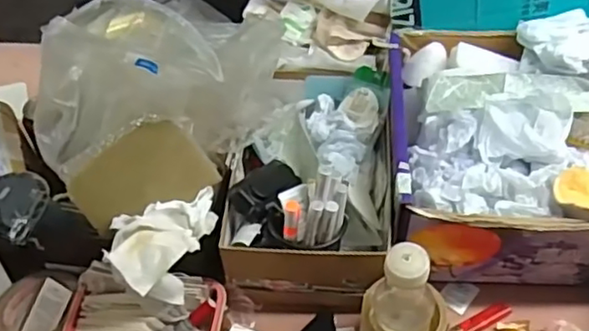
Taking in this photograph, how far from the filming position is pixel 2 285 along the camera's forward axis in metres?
0.72

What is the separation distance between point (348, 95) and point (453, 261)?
263mm

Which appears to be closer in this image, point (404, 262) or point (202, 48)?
point (404, 262)

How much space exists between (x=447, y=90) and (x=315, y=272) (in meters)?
0.28

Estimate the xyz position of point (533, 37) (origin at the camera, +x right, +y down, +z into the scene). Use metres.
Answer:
(0.294, -0.157, 0.779)

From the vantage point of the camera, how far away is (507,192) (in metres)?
0.66

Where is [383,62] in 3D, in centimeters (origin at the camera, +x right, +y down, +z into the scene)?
(11.7, -13.5, 83.2)

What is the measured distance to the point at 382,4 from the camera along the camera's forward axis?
82.0 cm

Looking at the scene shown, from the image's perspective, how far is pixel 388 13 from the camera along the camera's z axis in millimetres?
825

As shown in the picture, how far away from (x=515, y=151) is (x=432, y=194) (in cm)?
11.4

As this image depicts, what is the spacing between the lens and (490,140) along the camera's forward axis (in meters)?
0.72

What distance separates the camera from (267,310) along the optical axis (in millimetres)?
741

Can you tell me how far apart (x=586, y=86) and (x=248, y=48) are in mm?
390

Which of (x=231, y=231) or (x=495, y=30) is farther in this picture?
(x=495, y=30)

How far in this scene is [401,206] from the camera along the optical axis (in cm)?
66.5

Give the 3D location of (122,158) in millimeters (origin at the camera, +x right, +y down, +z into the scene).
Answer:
(-190, -8, 708)

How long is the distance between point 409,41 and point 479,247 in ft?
0.99

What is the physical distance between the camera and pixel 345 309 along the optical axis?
0.72 metres

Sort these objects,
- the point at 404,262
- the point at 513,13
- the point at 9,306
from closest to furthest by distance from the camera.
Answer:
the point at 404,262, the point at 9,306, the point at 513,13

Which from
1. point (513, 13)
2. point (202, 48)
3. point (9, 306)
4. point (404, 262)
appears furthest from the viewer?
point (513, 13)

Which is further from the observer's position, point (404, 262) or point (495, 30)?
point (495, 30)

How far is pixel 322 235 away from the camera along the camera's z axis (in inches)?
26.38

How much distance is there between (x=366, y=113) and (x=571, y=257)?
11.83 inches
